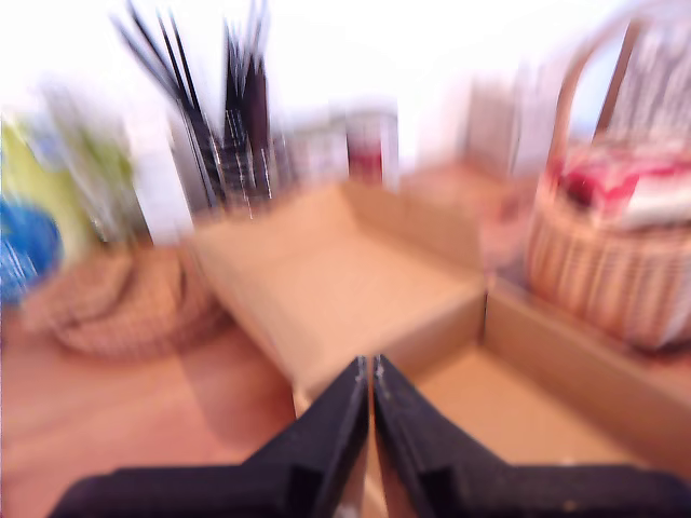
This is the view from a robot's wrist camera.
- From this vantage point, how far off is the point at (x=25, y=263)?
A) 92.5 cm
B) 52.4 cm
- B
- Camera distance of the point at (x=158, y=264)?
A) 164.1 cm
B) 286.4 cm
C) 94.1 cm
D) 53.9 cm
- D
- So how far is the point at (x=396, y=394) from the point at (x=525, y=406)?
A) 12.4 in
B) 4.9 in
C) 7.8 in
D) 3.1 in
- A
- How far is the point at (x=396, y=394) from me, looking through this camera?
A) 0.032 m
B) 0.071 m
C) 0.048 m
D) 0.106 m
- D
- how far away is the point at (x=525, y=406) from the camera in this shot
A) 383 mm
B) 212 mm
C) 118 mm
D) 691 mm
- A
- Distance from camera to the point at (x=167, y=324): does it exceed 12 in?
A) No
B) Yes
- B
